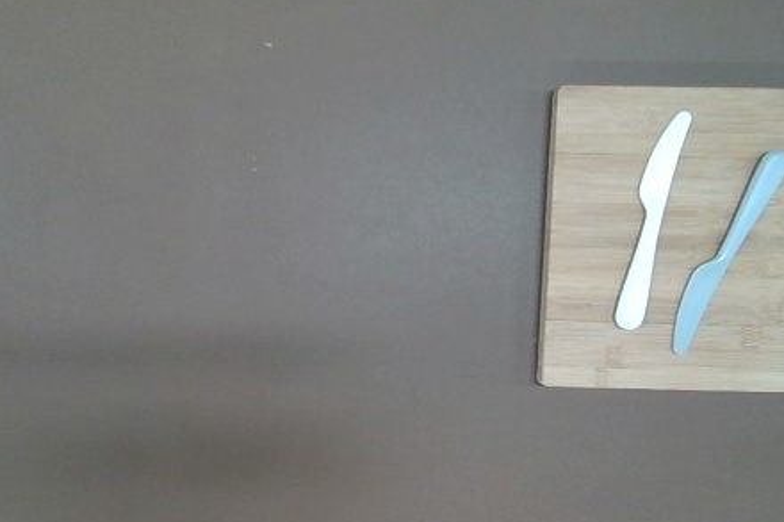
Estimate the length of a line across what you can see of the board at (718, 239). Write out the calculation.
Real size ≈ 24.0 cm
Edge pixels: (716, 390), (721, 87)
Size in pixels = √((721 - 716)² + (390 - 87)²) = 303 px
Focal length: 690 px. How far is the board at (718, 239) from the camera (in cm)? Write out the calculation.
Distance from the camera = focal length · real size / size in pixels = 690 · 24.0 / 303 = 54.7 cm
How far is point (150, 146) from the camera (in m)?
0.559
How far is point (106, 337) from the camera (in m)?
0.579
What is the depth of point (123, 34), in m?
0.548
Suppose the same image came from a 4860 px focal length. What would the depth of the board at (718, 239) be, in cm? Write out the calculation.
Distance from the camera = focal length · real size / size in pixels = 4860 · 24.0 / 303 = 385.0 cm
